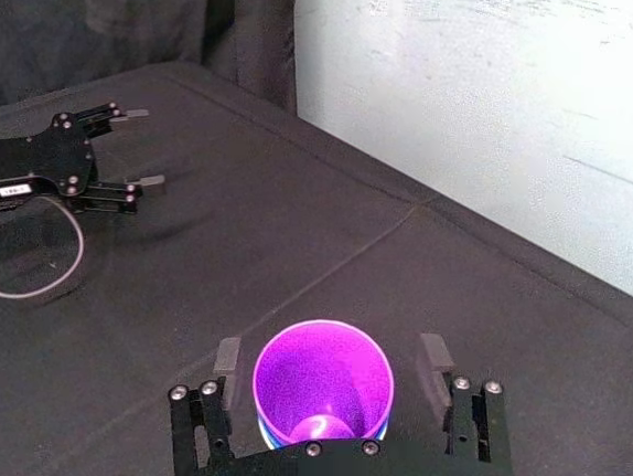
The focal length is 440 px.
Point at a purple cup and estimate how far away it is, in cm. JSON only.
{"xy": [322, 379], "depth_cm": 23.8}
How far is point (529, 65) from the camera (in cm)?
60.6
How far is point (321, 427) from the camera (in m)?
0.244
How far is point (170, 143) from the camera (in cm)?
57.7
